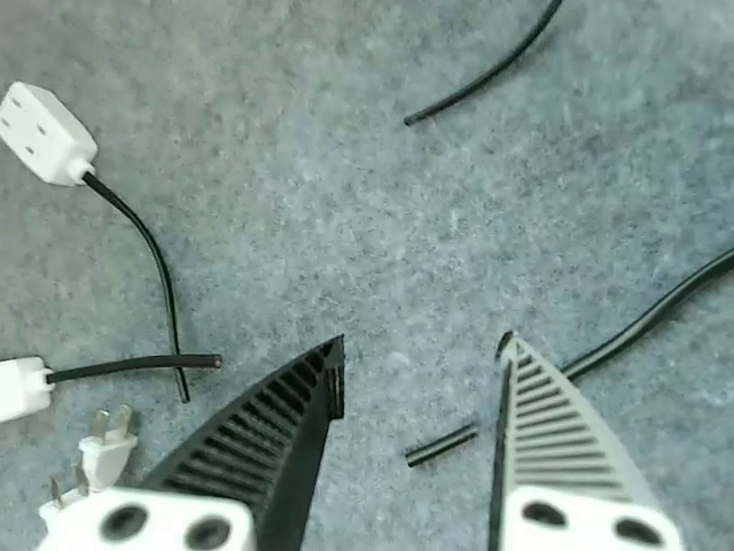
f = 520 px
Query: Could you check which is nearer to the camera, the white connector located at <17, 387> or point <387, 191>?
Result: point <387, 191>
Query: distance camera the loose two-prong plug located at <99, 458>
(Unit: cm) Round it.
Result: approximately 23 cm
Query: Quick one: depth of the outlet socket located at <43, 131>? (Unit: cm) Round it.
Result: approximately 24 cm
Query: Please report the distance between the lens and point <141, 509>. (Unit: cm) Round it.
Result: approximately 7 cm
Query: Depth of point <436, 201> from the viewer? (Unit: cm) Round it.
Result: approximately 19 cm
